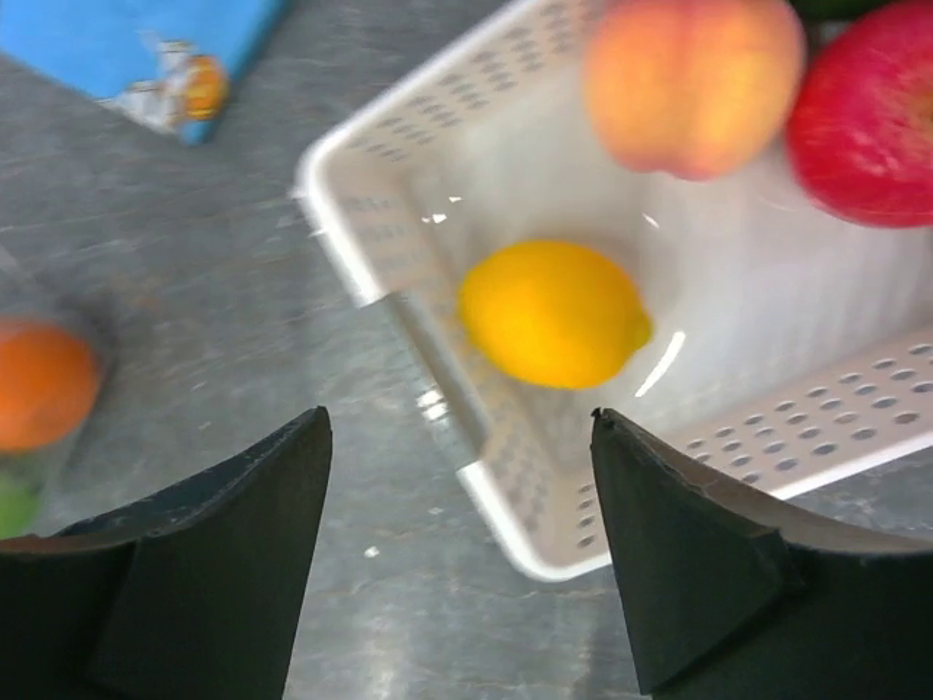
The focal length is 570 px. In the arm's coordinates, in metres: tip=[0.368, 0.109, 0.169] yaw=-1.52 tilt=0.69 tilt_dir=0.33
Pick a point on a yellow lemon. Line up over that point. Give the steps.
Yellow lemon: at (551, 309)
Where the gripper would land: (512, 337)
Offset right in the image: about 0.017 m
Offset up in the image: about 0.013 m
Image right, in the arm's axes = (cos(yaw), sin(yaw)) = (cos(-1.52), sin(-1.52)) = (0.051, -0.999)
Image up, in the arm's axes = (-sin(yaw), cos(yaw)) = (0.999, 0.051)
Move = offset right * image right + offset up * image up = 0.017 * (0.051, -0.999) + 0.013 * (0.999, 0.051) = (0.014, -0.016) m
New position = tip + move = (0.368, 0.109) + (0.014, -0.016) = (0.382, 0.093) m
Distance to move = sqrt(0.014^2 + (-0.016)^2) = 0.021 m
Lined up to begin with (within 0.02 m)? 0.021 >= 0.02, so no
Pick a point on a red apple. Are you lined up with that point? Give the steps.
Red apple: at (860, 127)
Where the gripper would land: (512, 337)
Offset right in the image: about 0.121 m
Offset up in the image: about 0.082 m
Image right, in the arm's axes = (cos(yaw), sin(yaw)) = (cos(-1.52), sin(-1.52)) = (0.051, -0.999)
Image up, in the arm's axes = (-sin(yaw), cos(yaw)) = (0.999, 0.051)
Move = offset right * image right + offset up * image up = 0.121 * (0.051, -0.999) + 0.082 * (0.999, 0.051) = (0.088, -0.117) m
New position = tip + move = (0.368, 0.109) + (0.088, -0.117) = (0.456, -0.008) m
Distance to move = sqrt(0.088^2 + (-0.117)^2) = 0.146 m
Lined up (within 0.02 m)? 0.146 >= 0.02, so no
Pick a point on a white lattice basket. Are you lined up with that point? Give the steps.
White lattice basket: at (785, 371)
Where the gripper would land: (512, 337)
Offset right in the image: about 0.129 m
Offset up in the image: about -0.023 m
Image right, in the arm's axes = (cos(yaw), sin(yaw)) = (cos(-1.52), sin(-1.52)) = (0.051, -0.999)
Image up, in the arm's axes = (-sin(yaw), cos(yaw)) = (0.999, 0.051)
Move = offset right * image right + offset up * image up = 0.129 * (0.051, -0.999) + (-0.023) * (0.999, 0.051) = (-0.016, -0.130) m
New position = tip + move = (0.368, 0.109) + (-0.016, -0.130) = (0.352, -0.021) m
Distance to move = sqrt((-0.016)^2 + (-0.130)^2) = 0.131 m
Lined up (within 0.02 m)? 0.131 >= 0.02, so no
